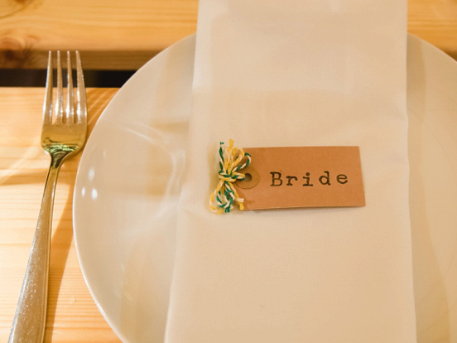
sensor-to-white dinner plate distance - 0.330 meters
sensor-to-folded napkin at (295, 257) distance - 0.301 meters
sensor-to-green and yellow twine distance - 0.310 meters
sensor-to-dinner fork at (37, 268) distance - 0.328 meters
